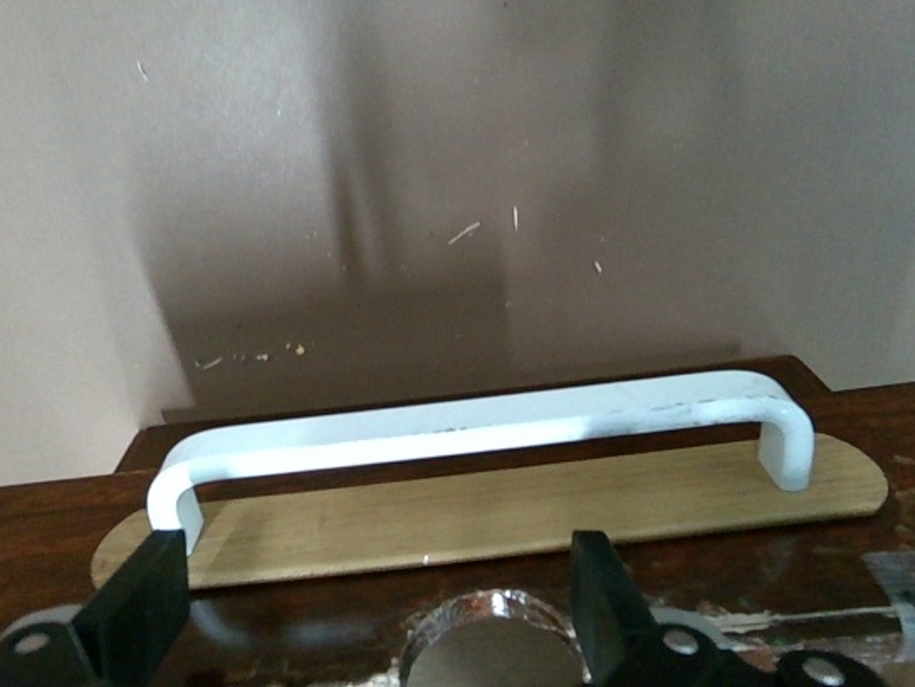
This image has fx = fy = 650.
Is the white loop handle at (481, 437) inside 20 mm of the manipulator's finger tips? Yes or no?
no
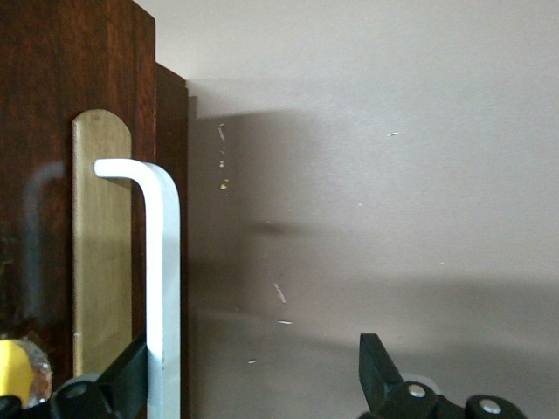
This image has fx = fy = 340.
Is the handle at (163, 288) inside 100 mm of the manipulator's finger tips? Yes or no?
yes
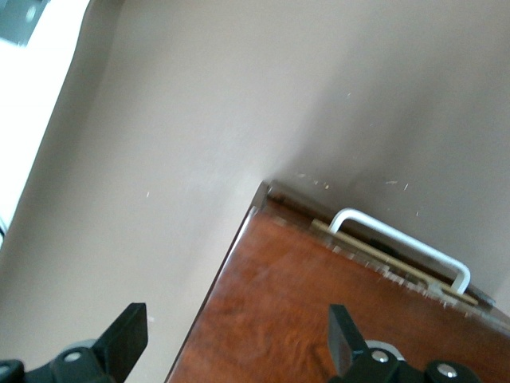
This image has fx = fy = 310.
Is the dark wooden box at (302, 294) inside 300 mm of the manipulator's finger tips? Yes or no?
yes
